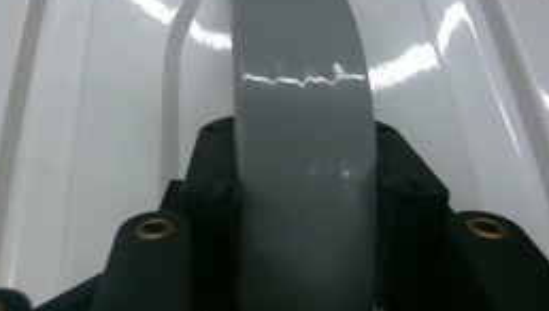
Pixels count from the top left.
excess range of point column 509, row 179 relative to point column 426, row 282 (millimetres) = 41
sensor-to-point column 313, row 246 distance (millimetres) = 79
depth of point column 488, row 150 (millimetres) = 125
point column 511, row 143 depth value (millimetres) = 127
